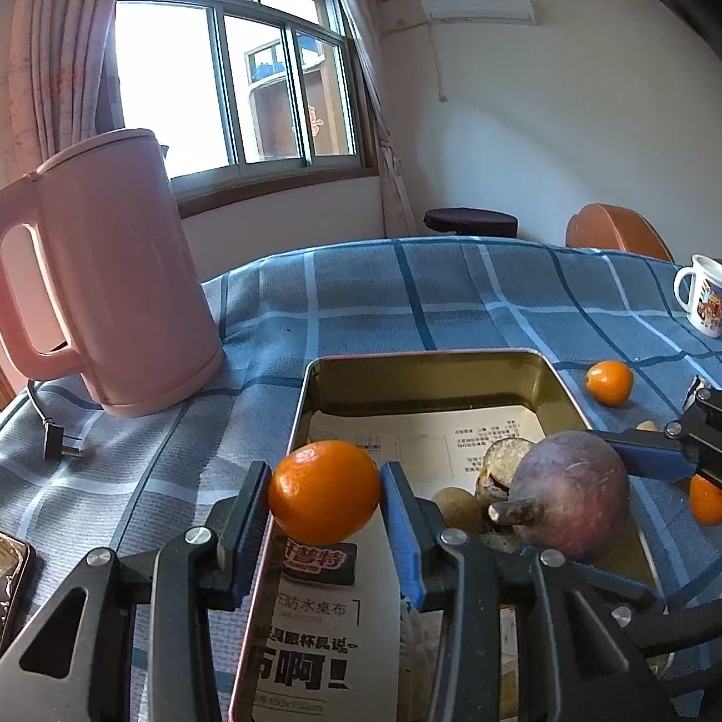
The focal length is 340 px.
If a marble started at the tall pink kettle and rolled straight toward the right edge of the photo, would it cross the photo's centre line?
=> yes
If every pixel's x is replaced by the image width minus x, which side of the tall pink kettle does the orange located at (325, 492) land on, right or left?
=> left
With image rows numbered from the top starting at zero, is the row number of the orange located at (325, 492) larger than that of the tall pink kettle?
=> yes
